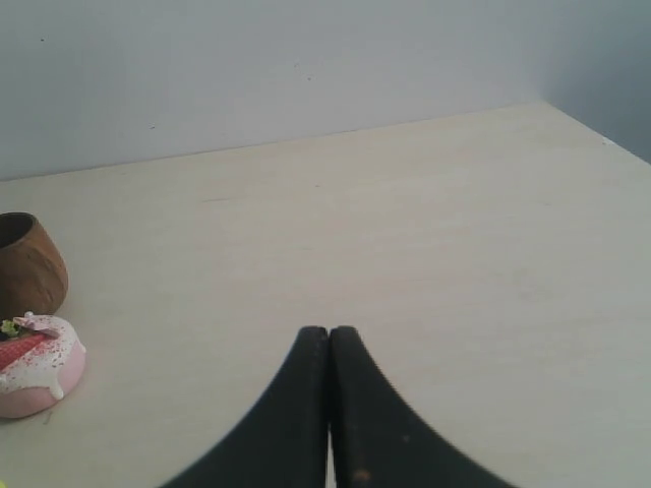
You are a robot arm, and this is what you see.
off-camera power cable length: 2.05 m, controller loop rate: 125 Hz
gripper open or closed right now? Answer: The gripper looks closed, with its two dark fingers together.
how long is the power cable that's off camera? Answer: The power cable is 2.05 m long.
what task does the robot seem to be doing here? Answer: It's not clear from this one frame, but it looks like a tabletop manipulation setup with nothing being held yet.
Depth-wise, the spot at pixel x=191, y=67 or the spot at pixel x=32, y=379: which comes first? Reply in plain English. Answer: The spot at pixel x=32, y=379 is nearer.
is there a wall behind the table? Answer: Yes, there's a plain pale wall behind it.
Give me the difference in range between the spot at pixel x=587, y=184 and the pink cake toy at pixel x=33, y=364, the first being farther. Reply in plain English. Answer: The spot at pixel x=587, y=184 is farther by 19.4 cm.
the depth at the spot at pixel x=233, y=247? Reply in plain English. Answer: Estimated at 47.5 cm.
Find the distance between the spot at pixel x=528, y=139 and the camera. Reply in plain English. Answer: 61.3 cm from the camera.
